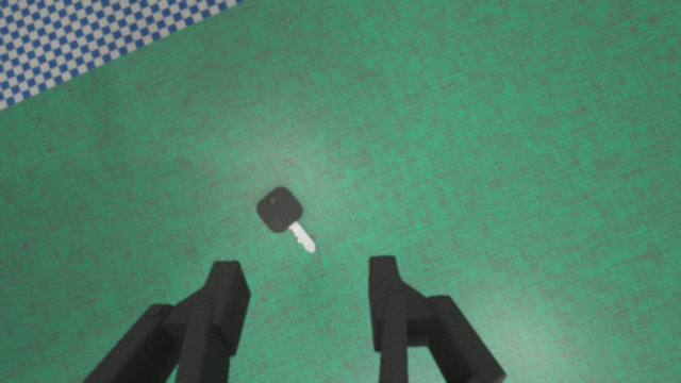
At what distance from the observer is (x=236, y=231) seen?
21.3 centimetres

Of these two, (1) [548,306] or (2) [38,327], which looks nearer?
(1) [548,306]

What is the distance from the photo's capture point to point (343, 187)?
0.689ft

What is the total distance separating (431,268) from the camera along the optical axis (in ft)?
0.668

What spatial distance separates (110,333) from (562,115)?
1.135 feet

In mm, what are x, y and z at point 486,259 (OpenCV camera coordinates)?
(97, 45, 202)

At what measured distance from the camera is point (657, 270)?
0.639 ft

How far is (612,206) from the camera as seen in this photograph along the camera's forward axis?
7.82 inches

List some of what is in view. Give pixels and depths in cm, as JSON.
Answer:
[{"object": "key", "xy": [284, 215], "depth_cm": 20.8}]

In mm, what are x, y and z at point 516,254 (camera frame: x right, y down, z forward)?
(116, 42, 201)

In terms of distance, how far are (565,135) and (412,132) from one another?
101 mm

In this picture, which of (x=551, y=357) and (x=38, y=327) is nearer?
(x=551, y=357)

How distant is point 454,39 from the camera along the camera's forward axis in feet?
0.692

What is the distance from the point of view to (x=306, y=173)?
21.2 cm

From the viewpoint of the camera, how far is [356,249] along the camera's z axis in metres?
0.207

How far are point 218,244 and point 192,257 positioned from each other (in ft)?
0.070

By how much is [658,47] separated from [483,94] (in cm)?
11.7
